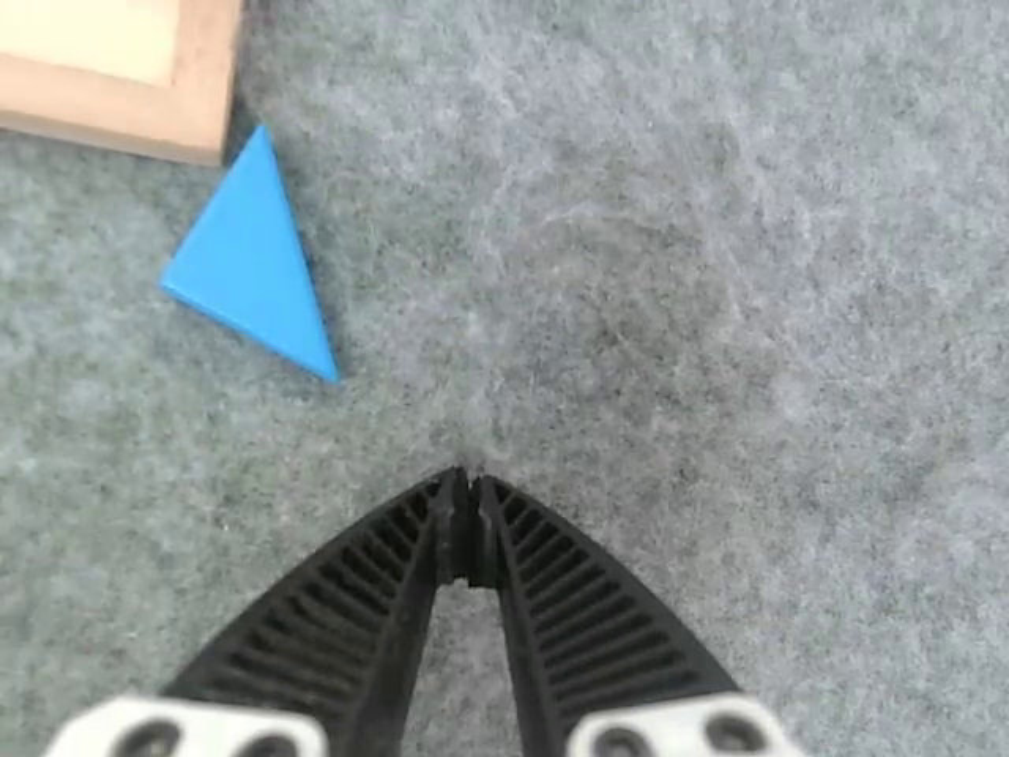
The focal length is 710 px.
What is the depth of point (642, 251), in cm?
16.9
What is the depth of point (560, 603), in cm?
9.9
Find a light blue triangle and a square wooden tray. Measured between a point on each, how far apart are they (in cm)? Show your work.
Light blue triangle: pixel (240, 268), depth ≈ 12.9 cm
Square wooden tray: pixel (120, 74), depth ≈ 12.7 cm
Gap across the image ≈ 4.0 cm
Depth gap = 12.9 - 12.7 = 0.2 cm
Straight-line distance = √(gap across the image² + depth gap²) = √(4.0² + 0.2²) = 4.0 cm
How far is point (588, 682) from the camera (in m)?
0.084
